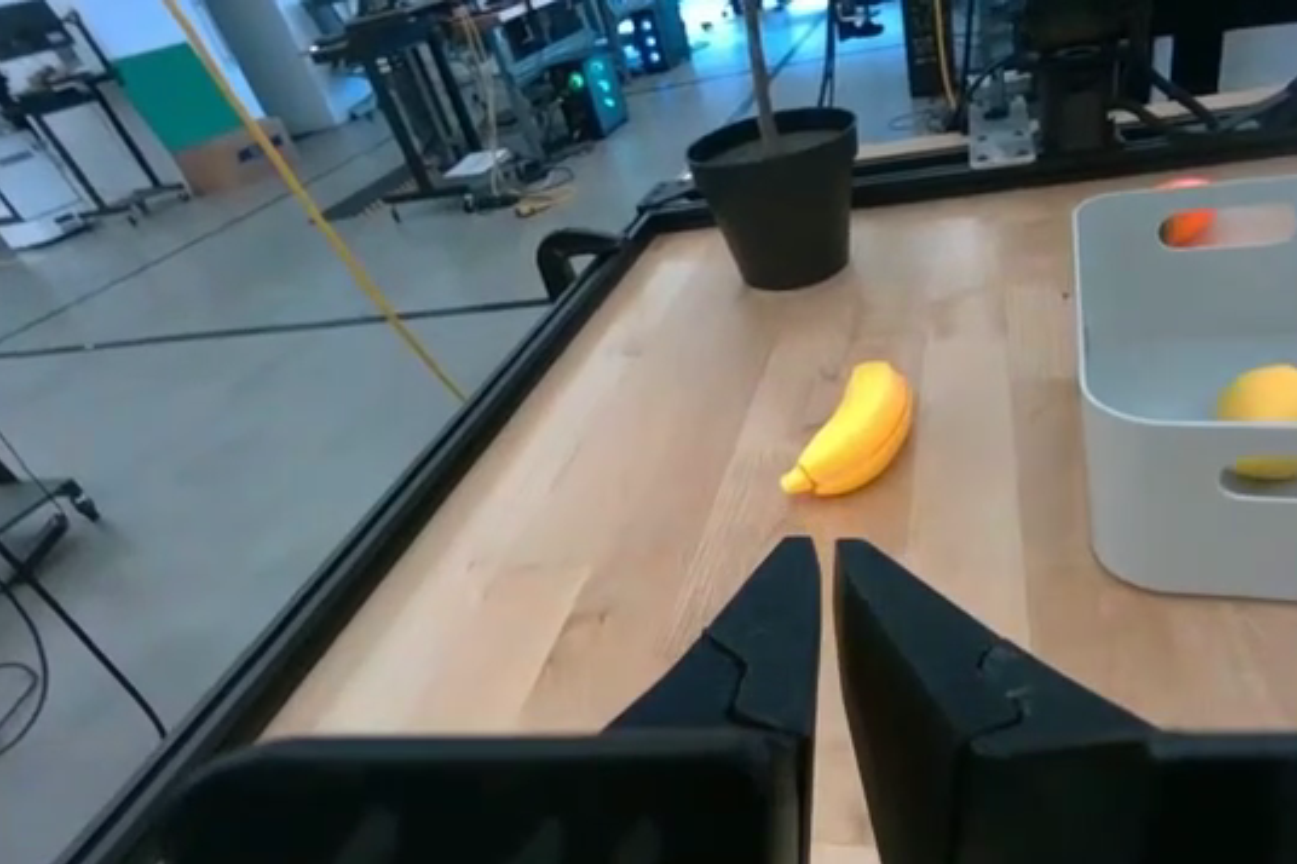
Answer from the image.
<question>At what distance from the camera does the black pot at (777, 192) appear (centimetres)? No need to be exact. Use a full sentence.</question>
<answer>The black pot at (777, 192) is at a depth of 51 centimetres.</answer>
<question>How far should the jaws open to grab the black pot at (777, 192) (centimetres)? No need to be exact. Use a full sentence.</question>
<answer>Edge to edge, the black pot at (777, 192) spans 9 centimetres.</answer>
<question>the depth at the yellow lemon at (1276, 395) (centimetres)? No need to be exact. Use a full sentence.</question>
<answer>In camera coordinates, the yellow lemon at (1276, 395) has a depth of 30 centimetres.</answer>
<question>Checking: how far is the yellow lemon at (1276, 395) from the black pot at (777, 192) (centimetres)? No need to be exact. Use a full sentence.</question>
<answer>The vector from the yellow lemon at (1276, 395) to the black pot at (777, 192) has a length of 32 centimetres.</answer>
